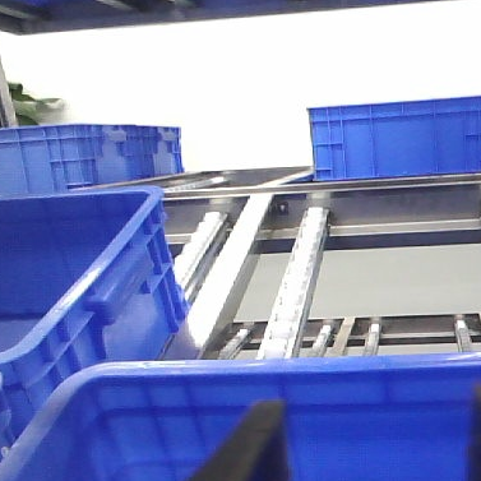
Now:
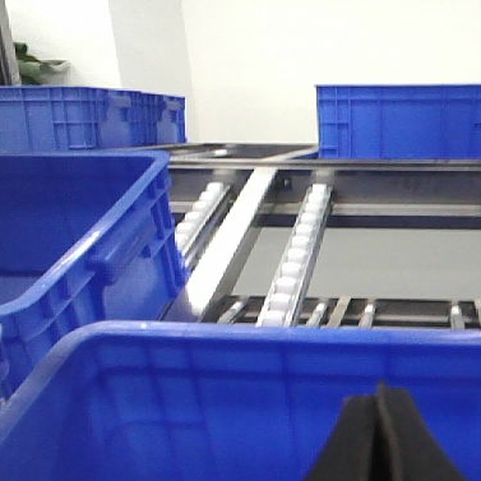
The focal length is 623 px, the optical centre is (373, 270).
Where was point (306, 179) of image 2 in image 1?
[302, 203]
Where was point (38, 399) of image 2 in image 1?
[39, 448]
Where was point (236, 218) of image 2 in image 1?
[234, 247]
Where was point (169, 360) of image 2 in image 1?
[168, 399]
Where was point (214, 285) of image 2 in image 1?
[215, 316]
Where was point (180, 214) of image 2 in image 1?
[179, 246]
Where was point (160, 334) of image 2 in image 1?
[159, 373]
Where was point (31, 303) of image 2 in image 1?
[30, 348]
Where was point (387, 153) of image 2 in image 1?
[382, 171]
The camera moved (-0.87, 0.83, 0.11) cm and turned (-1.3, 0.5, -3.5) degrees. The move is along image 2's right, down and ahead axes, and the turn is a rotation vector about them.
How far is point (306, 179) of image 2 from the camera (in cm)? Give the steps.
In image 1: (302, 203)
Lens distortion: small
With the camera's turn undone = (302, 203) rotated by (1.3, -0.5, 3.5) degrees = (301, 184)
Parallax in x = 301 - 306 = -5 px, too small to triangulate
Depth ≈ 100.5 cm
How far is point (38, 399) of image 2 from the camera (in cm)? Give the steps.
In image 1: (39, 448)
Lens distortion: small
With the camera's turn undone = (39, 448) rotated by (1.3, -0.5, 3.5) degrees = (24, 413)
Parallax in x = 24 - 38 = -14 px
Pixels from centre = 24 - 373 = -349 px
Depth = (focal length · move right - pixels from centre · move ahead) / parallax = (623 · (-0.87) - (-349) · 0.11) / (-14) = (-542.01 - (-38.39)) / (-14) = -503.62 / (-14) = 36.0 cm
